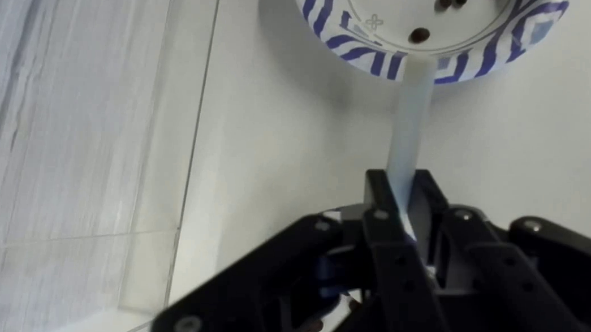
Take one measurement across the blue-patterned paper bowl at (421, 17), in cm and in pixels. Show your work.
True size: about 12.9 cm
Endpoints: (303, 17), (560, 17)
Apparent size = 560 - 303 = 257 px
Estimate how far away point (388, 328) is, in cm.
7.4
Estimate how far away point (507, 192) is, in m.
0.23
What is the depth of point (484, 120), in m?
0.24
